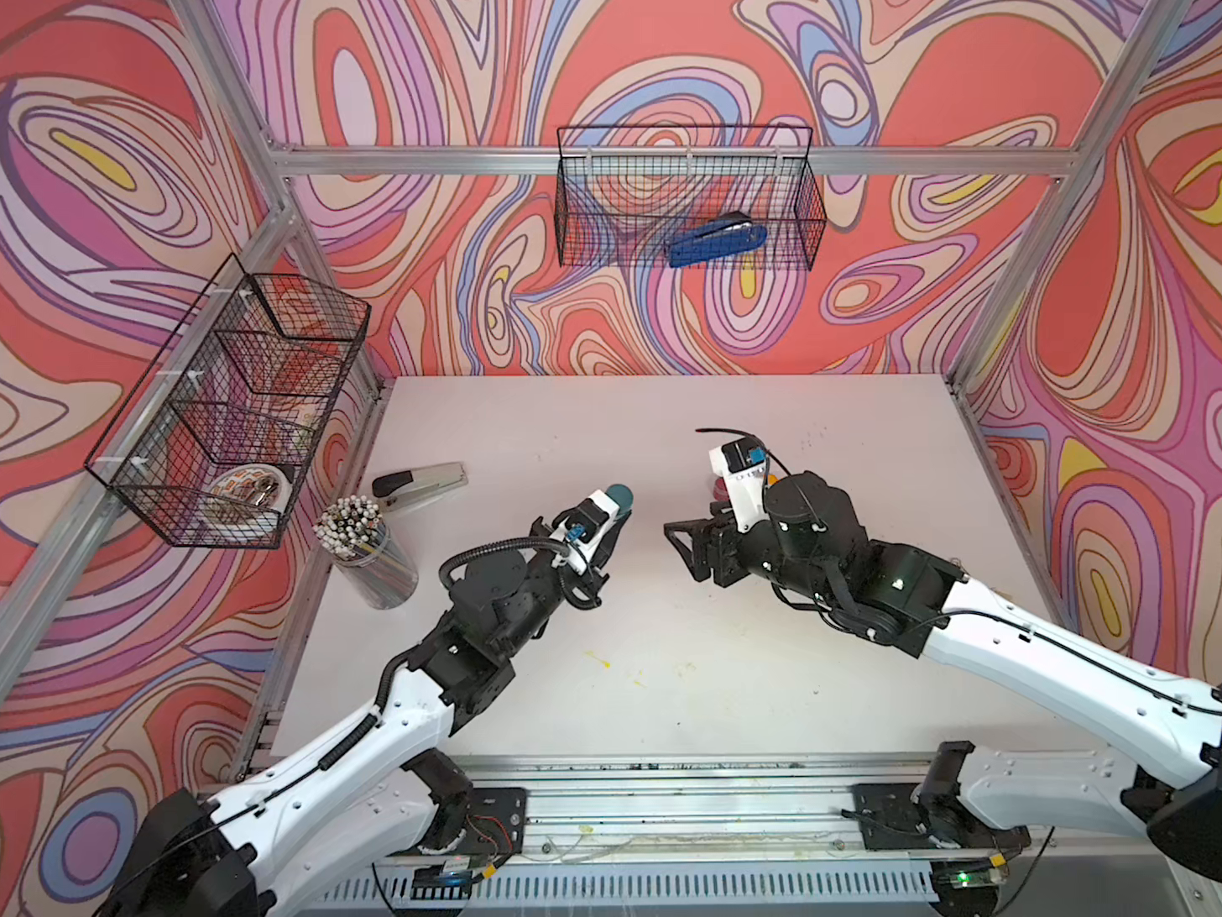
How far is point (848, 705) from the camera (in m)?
0.84
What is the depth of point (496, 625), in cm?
57.0
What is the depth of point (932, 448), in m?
1.12
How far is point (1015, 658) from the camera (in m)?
0.46
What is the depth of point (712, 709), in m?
0.84
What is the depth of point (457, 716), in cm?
56.0
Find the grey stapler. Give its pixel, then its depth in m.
(432, 481), 1.049 m
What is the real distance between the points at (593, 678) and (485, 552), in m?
0.46
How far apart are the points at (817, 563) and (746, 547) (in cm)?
9.7
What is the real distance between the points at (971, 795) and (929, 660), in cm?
23.5
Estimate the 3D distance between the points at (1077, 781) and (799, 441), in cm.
67.5
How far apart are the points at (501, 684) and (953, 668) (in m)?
0.40
